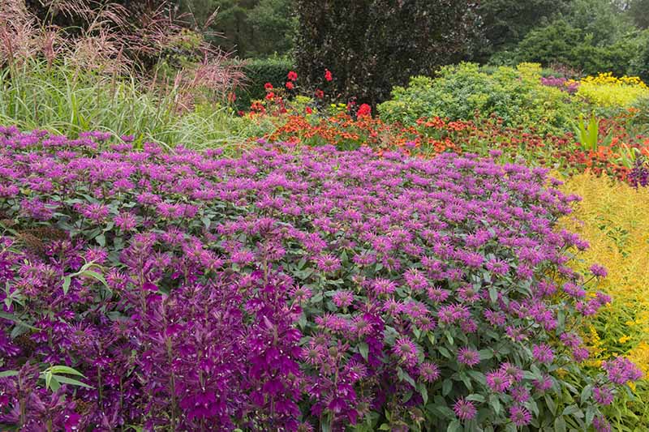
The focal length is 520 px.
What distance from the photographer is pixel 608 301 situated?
2.14 m

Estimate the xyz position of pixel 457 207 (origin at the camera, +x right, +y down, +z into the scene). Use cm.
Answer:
(63, -4, 245)

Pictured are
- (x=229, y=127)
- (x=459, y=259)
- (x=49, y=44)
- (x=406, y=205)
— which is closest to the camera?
(x=459, y=259)

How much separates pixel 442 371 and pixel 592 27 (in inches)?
984

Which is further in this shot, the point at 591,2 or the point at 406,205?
the point at 591,2

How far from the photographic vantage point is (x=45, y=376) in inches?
52.2

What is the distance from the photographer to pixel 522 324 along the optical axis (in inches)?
80.5

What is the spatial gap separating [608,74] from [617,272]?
56.3ft

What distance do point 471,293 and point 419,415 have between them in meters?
0.46

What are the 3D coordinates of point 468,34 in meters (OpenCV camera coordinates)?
(2.89, -3.65, 10.38)

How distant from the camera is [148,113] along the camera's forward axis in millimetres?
4547

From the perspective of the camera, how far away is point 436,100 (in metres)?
7.46

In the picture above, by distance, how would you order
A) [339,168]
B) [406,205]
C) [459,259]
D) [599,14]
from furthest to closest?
[599,14] → [339,168] → [406,205] → [459,259]

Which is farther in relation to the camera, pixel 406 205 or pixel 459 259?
pixel 406 205

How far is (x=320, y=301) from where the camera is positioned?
190 centimetres

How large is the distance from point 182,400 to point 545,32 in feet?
73.6

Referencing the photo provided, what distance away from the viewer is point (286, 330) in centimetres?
128

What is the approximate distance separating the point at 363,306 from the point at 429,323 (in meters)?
0.23

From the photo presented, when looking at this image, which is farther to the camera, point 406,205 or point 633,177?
point 633,177

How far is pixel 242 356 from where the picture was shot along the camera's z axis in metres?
1.35

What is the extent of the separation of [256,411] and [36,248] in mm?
1004

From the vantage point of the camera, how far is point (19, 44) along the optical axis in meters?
4.27

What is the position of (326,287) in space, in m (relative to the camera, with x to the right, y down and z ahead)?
(0.01, 0.28, 2.02)
